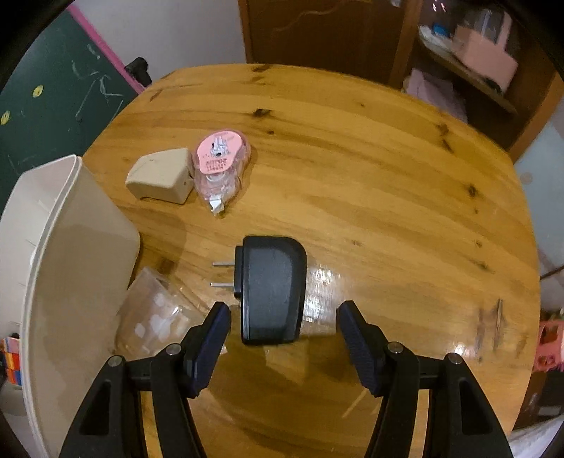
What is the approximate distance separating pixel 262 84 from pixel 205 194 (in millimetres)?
198

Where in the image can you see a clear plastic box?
(159,317)

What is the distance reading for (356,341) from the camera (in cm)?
8.7

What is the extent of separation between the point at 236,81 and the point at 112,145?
197 mm

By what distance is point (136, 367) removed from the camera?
0.204 feet

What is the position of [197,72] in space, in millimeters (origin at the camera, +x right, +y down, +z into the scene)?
(-157, -316, 267)

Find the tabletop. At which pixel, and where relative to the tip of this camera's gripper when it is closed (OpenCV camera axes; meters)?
(388, 193), offset (0.081, -0.080, 0.026)

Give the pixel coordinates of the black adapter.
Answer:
(271,289)

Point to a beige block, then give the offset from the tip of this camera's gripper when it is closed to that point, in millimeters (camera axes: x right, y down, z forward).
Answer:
(160, 176), offset (-96, -92, 11)

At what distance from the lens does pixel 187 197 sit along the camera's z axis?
0.516 ft

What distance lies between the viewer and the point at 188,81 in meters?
0.252

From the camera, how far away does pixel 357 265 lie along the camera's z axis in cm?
13.6

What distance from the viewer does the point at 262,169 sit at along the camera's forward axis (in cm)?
16.7

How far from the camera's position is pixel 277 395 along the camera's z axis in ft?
0.354

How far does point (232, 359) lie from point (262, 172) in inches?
5.43

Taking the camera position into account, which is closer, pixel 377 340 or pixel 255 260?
pixel 377 340

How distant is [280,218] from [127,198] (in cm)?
15.3

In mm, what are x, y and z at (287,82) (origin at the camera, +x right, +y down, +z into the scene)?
(3, -220, 225)

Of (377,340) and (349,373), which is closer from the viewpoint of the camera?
(377,340)

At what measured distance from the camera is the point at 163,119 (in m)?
0.210

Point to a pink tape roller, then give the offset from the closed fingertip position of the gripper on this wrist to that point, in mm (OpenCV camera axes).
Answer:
[220,165], offset (-49, -99, 19)

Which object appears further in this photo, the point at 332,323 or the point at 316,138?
the point at 316,138
